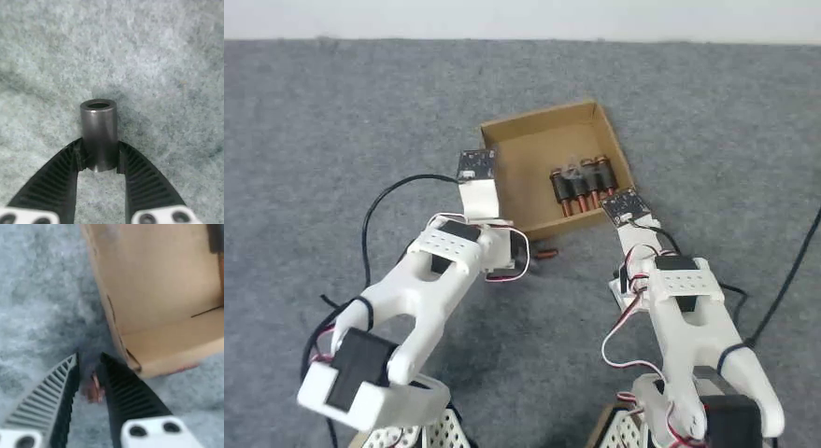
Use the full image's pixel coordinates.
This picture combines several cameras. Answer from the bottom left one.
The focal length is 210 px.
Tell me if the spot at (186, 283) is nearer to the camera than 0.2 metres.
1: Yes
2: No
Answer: 1
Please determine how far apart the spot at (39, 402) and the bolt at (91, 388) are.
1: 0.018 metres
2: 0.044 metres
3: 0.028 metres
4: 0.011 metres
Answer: 2
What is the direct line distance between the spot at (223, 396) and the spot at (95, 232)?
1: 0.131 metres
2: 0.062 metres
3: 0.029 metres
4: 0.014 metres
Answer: 1
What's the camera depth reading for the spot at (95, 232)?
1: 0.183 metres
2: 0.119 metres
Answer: 2
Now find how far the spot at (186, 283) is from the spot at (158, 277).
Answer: 0.018 metres
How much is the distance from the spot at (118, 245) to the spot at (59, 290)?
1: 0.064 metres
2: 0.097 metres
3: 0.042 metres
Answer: 3
